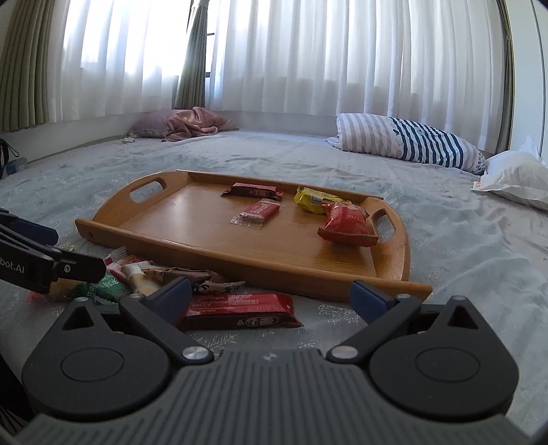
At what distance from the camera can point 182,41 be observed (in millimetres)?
1423

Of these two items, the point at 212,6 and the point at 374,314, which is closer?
the point at 374,314

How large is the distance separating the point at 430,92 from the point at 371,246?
1.646 m

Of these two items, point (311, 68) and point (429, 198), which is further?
point (311, 68)

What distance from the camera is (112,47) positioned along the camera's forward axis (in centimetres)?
89.6

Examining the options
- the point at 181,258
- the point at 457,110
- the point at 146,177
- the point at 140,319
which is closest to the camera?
the point at 140,319

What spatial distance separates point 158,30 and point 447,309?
5.942 feet

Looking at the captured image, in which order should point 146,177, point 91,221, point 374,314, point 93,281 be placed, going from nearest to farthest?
point 374,314
point 93,281
point 91,221
point 146,177

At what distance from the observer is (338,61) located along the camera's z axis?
141.1 cm

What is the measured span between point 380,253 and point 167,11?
1.864m

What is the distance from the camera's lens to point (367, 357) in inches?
2.17

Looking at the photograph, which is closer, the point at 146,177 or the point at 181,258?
the point at 181,258

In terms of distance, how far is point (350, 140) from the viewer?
3.643 feet

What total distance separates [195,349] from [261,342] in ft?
0.343

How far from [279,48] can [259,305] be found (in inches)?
70.80

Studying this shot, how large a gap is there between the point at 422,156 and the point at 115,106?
1.592 m

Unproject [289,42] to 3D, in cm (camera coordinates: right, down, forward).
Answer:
(11.7, -120.0, 144.2)

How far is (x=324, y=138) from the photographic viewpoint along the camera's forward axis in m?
1.570

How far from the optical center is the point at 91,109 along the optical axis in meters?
0.928

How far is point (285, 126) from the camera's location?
1689 mm

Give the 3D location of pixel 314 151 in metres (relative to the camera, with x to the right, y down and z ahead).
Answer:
(0.169, -0.267, 0.992)

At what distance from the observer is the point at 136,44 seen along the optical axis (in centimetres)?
104.4

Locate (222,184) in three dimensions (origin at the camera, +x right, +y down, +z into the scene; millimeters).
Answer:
(-88, -60, 441)
